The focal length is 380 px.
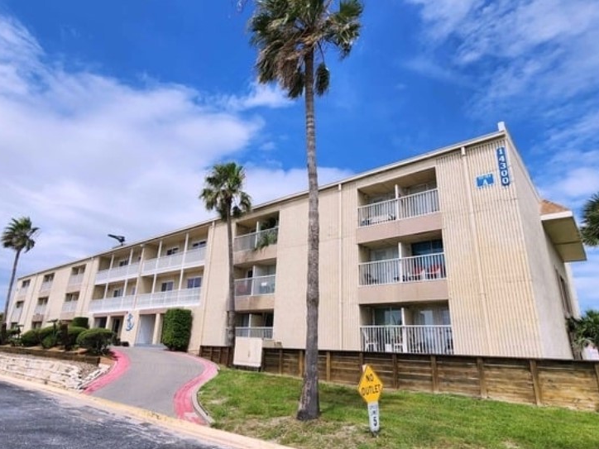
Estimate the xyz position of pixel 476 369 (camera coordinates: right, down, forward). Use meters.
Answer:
(5.59, 4.56, 11.73)

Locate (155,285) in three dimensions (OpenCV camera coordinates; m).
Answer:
(-12.15, 5.18, 33.12)

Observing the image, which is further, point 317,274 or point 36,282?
point 36,282

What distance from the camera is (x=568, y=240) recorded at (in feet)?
65.3

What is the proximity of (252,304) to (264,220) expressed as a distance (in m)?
5.56

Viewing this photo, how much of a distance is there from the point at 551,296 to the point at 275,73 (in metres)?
14.7

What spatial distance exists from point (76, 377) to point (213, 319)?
9820mm

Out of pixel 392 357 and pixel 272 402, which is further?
pixel 392 357

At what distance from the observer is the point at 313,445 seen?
7.33 metres

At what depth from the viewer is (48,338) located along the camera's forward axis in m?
22.2

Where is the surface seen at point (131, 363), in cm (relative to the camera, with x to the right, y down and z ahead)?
(-787, 653, 1847)

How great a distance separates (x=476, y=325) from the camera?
14313mm

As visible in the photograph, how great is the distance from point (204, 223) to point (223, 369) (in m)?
13.1

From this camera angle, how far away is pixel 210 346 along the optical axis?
2120 centimetres

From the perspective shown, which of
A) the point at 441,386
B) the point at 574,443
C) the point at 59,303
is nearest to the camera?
the point at 574,443

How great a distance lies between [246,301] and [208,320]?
349 centimetres

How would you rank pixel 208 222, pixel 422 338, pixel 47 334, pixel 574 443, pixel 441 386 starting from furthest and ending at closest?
pixel 208 222, pixel 47 334, pixel 422 338, pixel 441 386, pixel 574 443

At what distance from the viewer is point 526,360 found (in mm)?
11006

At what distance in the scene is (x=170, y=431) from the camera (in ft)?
29.7

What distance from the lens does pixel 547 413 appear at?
9269 mm

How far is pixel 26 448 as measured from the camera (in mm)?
7162

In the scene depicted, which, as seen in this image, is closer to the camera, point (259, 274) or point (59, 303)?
point (259, 274)

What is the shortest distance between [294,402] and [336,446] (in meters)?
3.94
